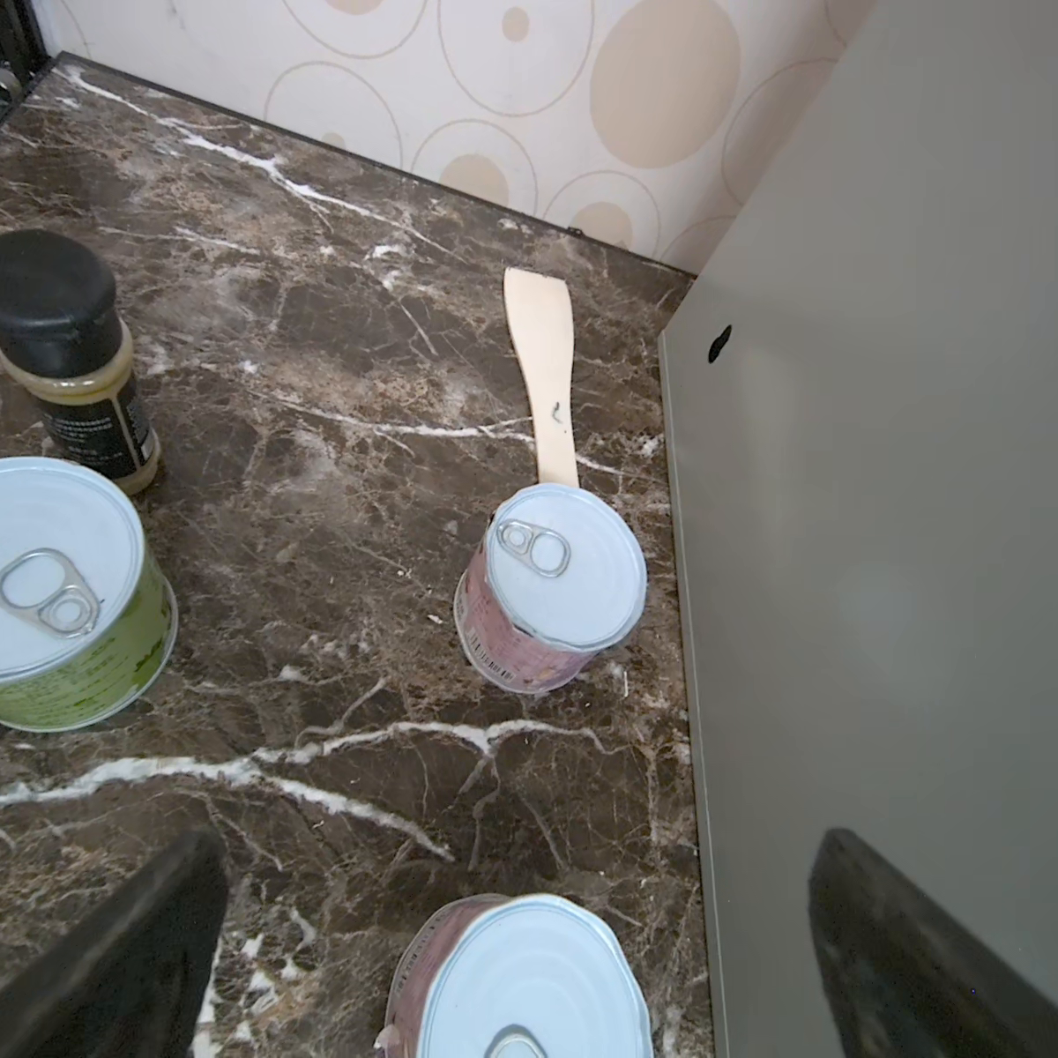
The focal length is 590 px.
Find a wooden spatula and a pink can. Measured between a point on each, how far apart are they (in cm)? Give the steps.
Wooden spatula: at (536, 295), depth ≈ 42.0 cm
Pink can: at (548, 600), depth ≈ 24.7 cm
Gap across the image ≈ 18.3 cm
Depth gap = 42.0 − 24.7 = 17.3 cm
Straight-line distance = √(gap across the image² + depth gap²) = √(18.3² + 17.3²) = 25.2 cm
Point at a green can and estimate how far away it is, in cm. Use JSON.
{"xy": [13, 597], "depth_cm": 18.9}
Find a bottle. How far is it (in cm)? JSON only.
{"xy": [37, 284], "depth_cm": 18.9}
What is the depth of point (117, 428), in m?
0.237
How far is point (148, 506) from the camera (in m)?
0.274
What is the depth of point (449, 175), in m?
0.478
